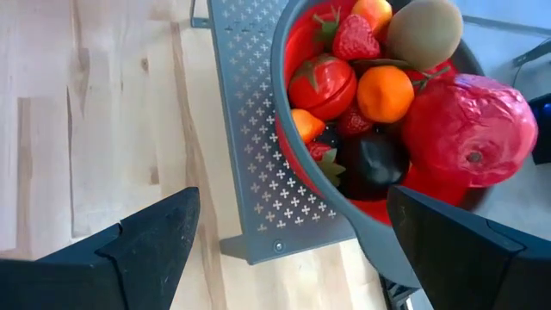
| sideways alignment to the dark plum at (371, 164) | 6.0 cm right |
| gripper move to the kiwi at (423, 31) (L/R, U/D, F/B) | 9.3 cm right, 6.7 cm up and 11.6 cm forward |
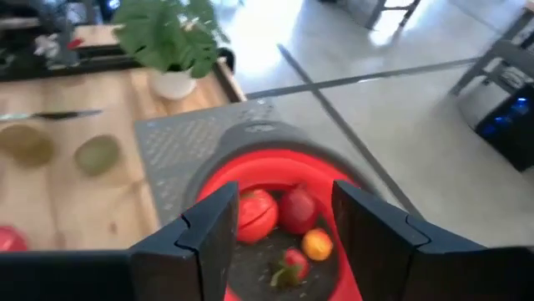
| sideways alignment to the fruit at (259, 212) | 1.6 cm left |
